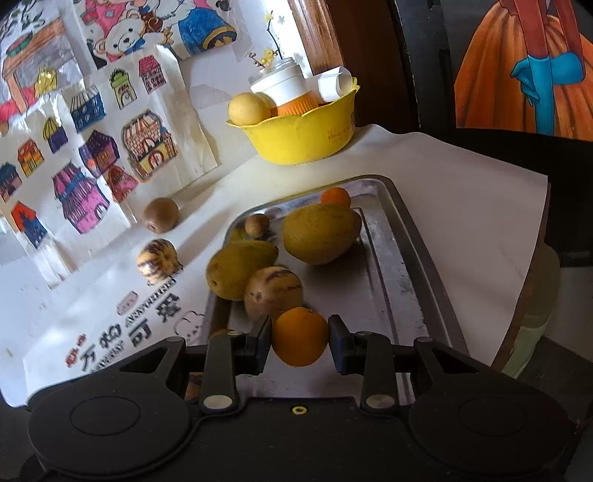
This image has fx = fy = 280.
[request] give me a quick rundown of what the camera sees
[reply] A black gripper is holding a round orange fruit over a metal tray with more fruit on it. A yellow basket with white cups and a yellow fruit sits at the back. Colorful drawings of houses hang on the left, and part of a painted figure in an orange dress shows at upper right.
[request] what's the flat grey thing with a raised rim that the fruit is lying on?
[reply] It's a metal tray.
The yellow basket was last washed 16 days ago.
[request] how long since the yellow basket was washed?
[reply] 16 days
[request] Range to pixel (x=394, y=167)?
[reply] 344 mm
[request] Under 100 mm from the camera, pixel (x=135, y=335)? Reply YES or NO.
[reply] NO
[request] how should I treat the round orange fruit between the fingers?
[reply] Hold gently, don't squeeze
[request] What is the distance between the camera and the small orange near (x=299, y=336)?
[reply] 126 mm
